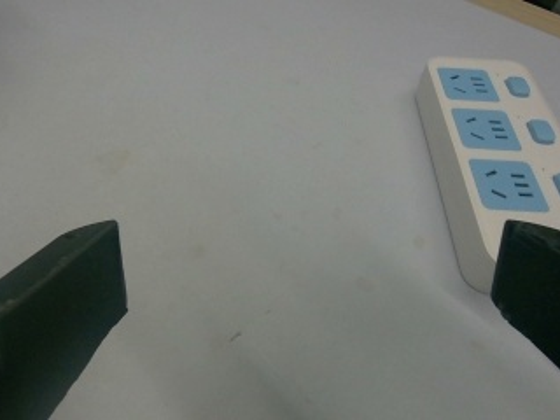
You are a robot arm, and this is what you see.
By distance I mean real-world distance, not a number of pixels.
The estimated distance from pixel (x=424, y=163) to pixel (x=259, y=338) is 6.1 in.
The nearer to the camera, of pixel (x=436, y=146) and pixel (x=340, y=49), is pixel (x=436, y=146).
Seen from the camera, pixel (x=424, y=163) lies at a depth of 9.8 in.
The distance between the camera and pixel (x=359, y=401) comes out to 6.4 in.
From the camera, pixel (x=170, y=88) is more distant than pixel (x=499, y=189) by 3.2 in.
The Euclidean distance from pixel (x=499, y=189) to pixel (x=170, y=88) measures 8.9 in.
